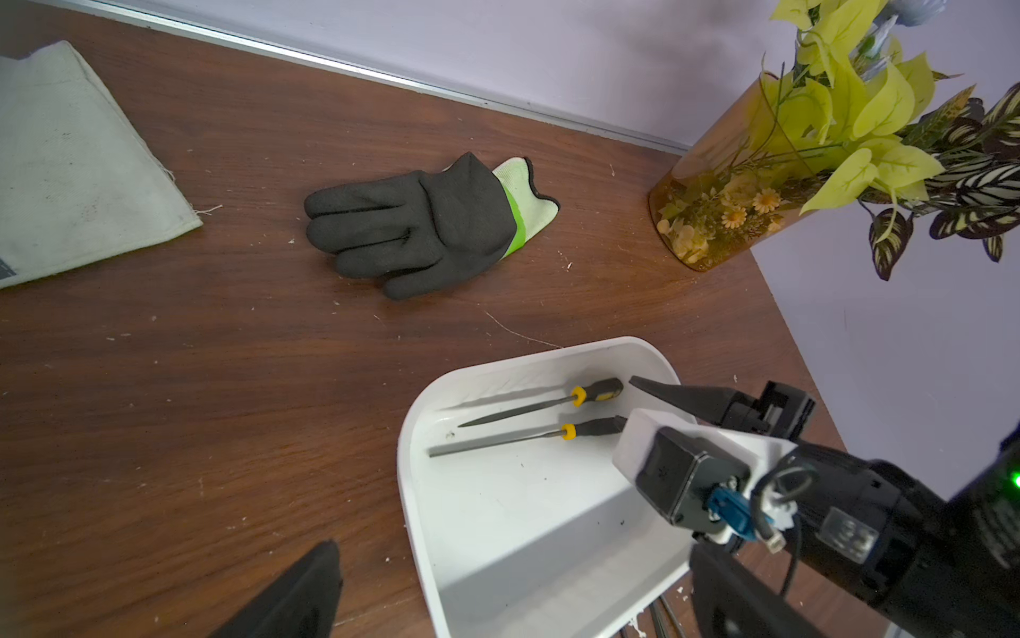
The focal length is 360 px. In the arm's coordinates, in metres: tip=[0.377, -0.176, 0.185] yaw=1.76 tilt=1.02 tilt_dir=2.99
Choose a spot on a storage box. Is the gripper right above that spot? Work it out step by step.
Storage box: pixel (408, 486)
Going straight down, the gripper lands at: (414, 544)
Offset right in the image ~ -0.007 m
Offset up in the image ~ 0.024 m
Image right, in the arm's axes = (cos(yaw), sin(yaw)) = (cos(1.76), sin(1.76)) = (-0.188, 0.982)
Image up, in the arm's axes = (-sin(yaw), cos(yaw)) = (-0.982, -0.188)
Move = offset right * image right + offset up * image up = -0.007 * (-0.188, 0.982) + 0.024 * (-0.982, -0.188) = (-0.022, -0.011) m
Goal = tip + move = (0.377, -0.176) + (-0.022, -0.011) = (0.355, -0.187) m
Length of the move = sqrt((-0.022)**2 + (-0.011)**2) = 0.025 m
Lined up (within 0.02 m)? 0.025 >= 0.02, so no
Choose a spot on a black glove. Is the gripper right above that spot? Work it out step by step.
Black glove: pixel (419, 227)
Going straight down, the gripper lands at: (414, 544)
Offset right in the image ~ -0.013 m
Offset up in the image ~ 0.215 m
Image right, in the arm's axes = (cos(yaw), sin(yaw)) = (cos(1.76), sin(1.76)) = (-0.188, 0.982)
Image up, in the arm's axes = (-sin(yaw), cos(yaw)) = (-0.982, -0.188)
Move = offset right * image right + offset up * image up = -0.013 * (-0.188, 0.982) + 0.215 * (-0.982, -0.188) = (-0.209, -0.053) m
Goal = tip + move = (0.377, -0.176) + (-0.209, -0.053) = (0.168, -0.229) m
Length of the move = sqrt((-0.209)**2 + (-0.053)**2) = 0.216 m
Lined up (within 0.02 m)? 0.216 >= 0.02, so no
